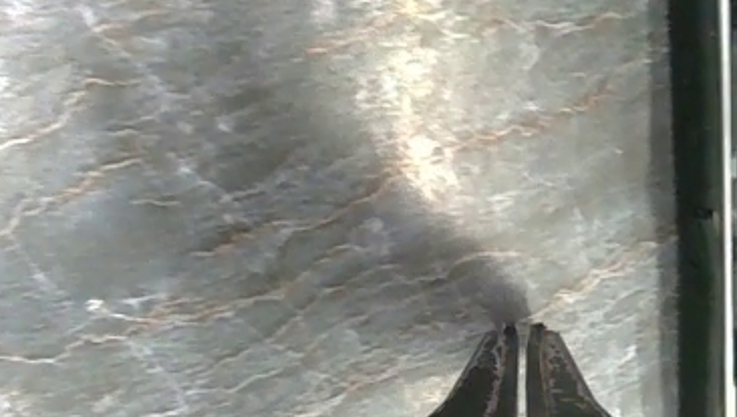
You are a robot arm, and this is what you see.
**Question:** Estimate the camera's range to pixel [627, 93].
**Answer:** 14.1 cm

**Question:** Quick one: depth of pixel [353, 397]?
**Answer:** 14.8 cm

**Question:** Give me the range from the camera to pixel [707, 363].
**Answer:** 14.9 cm

